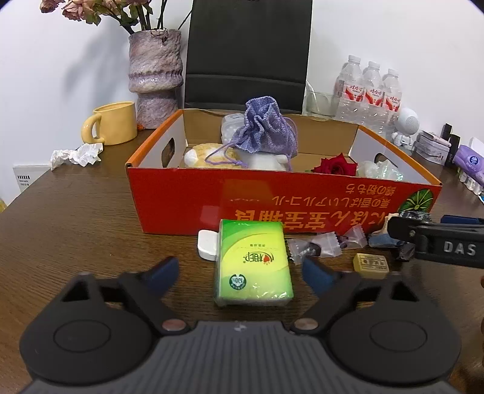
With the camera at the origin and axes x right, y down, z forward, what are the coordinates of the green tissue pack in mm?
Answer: (8, 41, 149)
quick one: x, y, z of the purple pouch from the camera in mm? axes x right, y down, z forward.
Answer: (25, -70, 210)
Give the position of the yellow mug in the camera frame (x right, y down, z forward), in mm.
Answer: (-252, -159, 378)
